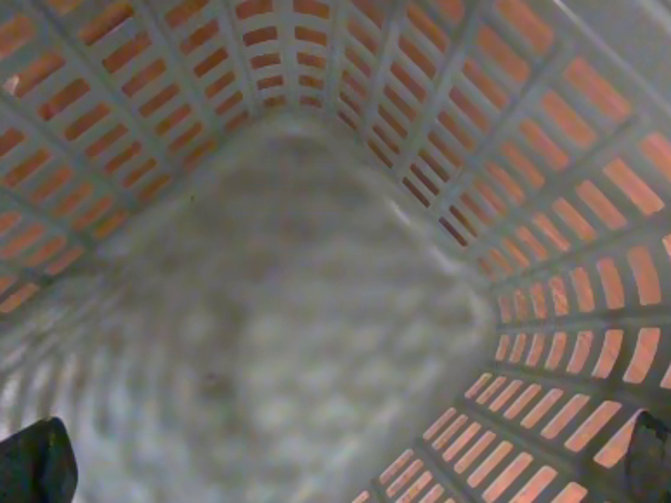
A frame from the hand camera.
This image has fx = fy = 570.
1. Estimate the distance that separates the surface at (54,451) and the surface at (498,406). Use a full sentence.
The distance from the surface at (54,451) to the surface at (498,406) is 24.7 cm.
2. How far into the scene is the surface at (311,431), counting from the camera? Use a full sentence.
The depth of the surface at (311,431) is 36.5 cm.
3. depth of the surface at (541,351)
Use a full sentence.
The range from the camera to the surface at (541,351) is 29.8 cm.
